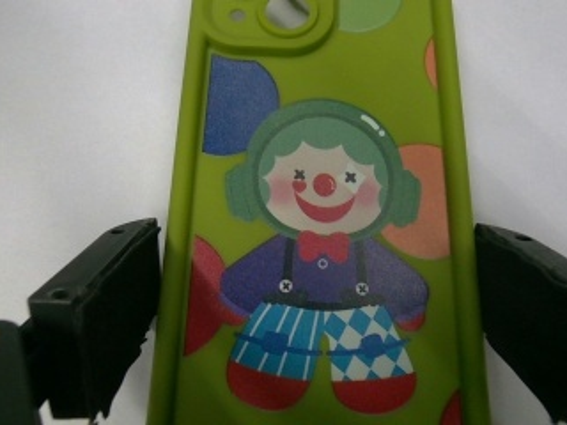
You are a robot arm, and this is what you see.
(1) The case at pixel (325, 266): more than 0.06 m from the lens or not?
Solution: yes
(2) Looking at this photo, what's the depth of the point at (27, 285), in m?
Solution: 0.099 m
(3) From where this photo was taken, how far away is the point at (486, 275), in m?
Solution: 0.080 m
(4) depth from camera for the point at (422, 321)
Use m.
Solution: 0.089 m
